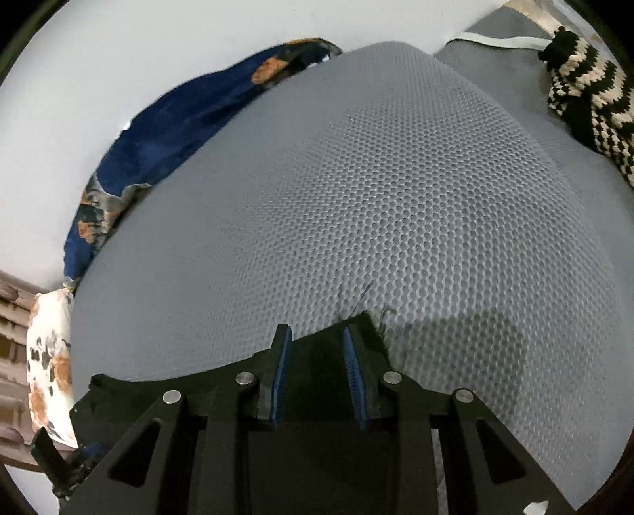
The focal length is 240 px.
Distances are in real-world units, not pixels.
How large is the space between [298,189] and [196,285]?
0.139 m

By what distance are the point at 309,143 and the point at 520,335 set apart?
0.240m

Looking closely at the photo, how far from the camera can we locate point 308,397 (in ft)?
0.470

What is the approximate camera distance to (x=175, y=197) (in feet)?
1.012

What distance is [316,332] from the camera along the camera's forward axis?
0.518ft

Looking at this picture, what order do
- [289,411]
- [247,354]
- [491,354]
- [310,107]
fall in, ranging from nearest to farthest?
[491,354] → [289,411] → [247,354] → [310,107]

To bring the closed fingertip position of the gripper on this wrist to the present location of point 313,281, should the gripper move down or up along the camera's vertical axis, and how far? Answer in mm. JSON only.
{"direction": "up", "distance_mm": 28}

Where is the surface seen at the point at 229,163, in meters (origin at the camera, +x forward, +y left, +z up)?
(0.269, 0.107, 0.129)

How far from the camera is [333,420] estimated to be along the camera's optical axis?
132mm

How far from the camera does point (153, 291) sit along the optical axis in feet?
0.874

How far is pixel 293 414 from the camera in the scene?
142 mm

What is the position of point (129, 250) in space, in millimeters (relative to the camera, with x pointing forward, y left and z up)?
(344, 332, 32)

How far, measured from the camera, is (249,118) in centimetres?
28.6

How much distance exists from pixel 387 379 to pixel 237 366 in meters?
0.138

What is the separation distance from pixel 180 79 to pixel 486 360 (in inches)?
21.17

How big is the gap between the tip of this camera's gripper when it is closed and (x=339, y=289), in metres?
0.045

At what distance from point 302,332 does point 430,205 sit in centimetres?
12.8

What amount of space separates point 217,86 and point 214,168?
0.149 meters

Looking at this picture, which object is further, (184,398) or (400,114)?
(400,114)

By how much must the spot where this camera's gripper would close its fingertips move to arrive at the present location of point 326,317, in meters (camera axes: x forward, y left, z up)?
(0.035, -0.006, 0.003)

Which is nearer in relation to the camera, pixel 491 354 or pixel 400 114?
pixel 491 354

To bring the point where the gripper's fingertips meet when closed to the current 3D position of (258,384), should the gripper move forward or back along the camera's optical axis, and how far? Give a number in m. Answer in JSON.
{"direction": "back", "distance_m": 0.047}

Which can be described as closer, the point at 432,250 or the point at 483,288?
the point at 483,288

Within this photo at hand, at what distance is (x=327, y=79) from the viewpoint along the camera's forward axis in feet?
0.813

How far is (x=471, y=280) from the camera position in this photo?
0.130 meters

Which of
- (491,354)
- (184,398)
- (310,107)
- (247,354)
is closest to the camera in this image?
(184,398)

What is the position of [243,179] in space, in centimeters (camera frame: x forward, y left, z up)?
(24.5, 7.8, 9.6)
